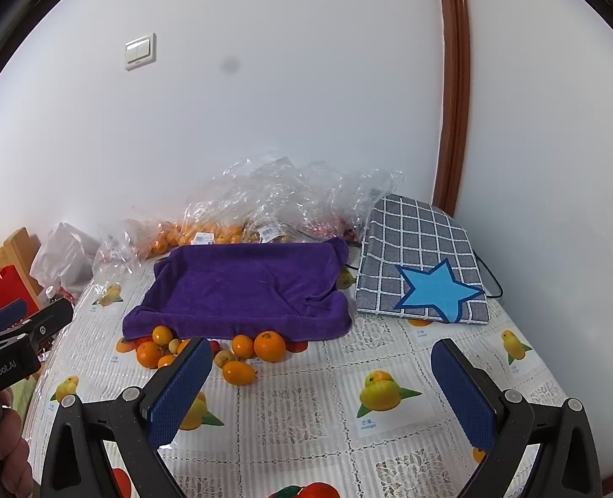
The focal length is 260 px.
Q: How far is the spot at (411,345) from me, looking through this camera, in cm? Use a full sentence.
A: From the viewpoint of this photo, the spot at (411,345) is 34 centimetres away.
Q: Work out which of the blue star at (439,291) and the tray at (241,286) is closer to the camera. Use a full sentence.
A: Between the blue star at (439,291) and the tray at (241,286), the one that comes first in depth is the blue star.
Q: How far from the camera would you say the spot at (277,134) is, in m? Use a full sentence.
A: Relative to the camera, the spot at (277,134) sits at a depth of 0.59 metres.
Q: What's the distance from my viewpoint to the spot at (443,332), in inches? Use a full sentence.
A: In this image, the depth of the spot at (443,332) is roughly 14 inches.
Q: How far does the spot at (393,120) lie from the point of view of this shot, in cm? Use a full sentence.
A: The spot at (393,120) sits 59 centimetres from the camera.
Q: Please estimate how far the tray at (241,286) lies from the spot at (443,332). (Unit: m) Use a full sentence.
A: The real-world distance between the tray at (241,286) and the spot at (443,332) is approximately 0.35 metres.
